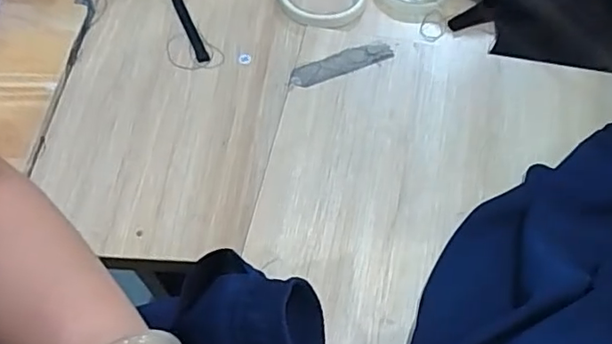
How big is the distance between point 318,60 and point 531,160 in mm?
212

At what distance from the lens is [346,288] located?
0.414 metres

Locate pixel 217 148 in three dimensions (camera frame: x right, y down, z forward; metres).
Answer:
(-0.079, -0.020, 0.537)

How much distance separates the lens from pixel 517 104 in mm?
487

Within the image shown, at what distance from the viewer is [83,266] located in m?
0.325

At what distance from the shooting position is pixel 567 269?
0.366m

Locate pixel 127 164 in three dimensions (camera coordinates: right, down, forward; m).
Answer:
(-0.156, -0.005, 0.530)

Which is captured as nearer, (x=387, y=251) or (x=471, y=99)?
(x=387, y=251)

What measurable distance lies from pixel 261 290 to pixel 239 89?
274 millimetres

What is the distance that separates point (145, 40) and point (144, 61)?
0.095 ft

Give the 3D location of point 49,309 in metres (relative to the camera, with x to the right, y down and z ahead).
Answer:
(-0.126, 0.069, 0.296)

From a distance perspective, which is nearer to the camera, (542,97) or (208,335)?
(208,335)

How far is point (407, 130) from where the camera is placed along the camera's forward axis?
0.485m

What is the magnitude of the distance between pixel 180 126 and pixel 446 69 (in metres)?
0.253

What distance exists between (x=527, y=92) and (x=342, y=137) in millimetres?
173

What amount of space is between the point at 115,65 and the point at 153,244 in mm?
198

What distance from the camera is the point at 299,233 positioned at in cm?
44.2

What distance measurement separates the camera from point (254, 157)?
0.531 m

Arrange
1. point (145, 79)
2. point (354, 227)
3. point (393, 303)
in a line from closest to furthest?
point (393, 303) → point (354, 227) → point (145, 79)

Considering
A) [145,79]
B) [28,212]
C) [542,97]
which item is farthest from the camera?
[145,79]

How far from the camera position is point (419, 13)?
62.3 cm

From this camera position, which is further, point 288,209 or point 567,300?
point 288,209

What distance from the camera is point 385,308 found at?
1.320 ft
